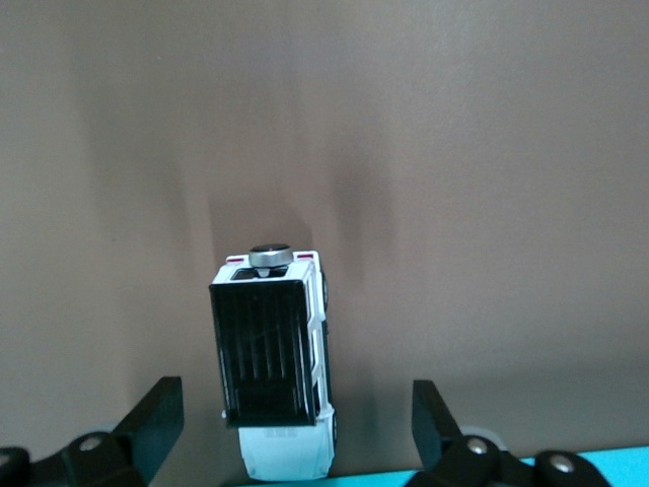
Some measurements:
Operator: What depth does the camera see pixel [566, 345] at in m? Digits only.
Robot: 0.211
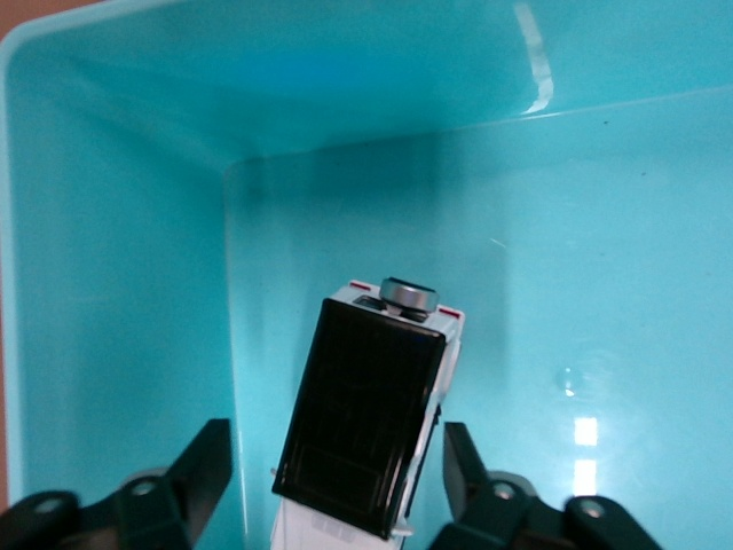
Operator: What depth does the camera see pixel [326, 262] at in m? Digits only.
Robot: 0.205
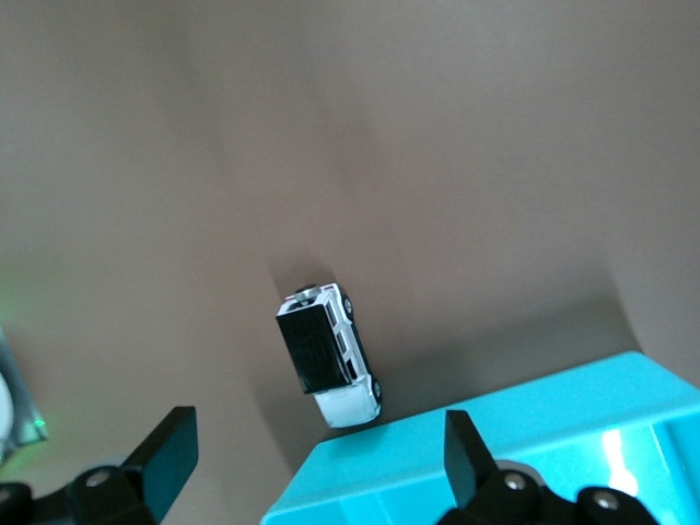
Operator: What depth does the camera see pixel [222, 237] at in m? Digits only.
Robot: 0.370
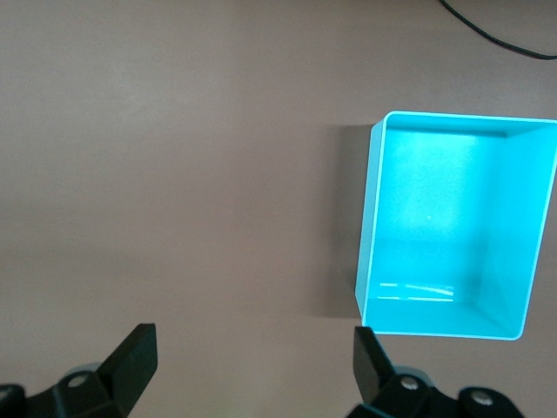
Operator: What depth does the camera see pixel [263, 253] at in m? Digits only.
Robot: 0.583
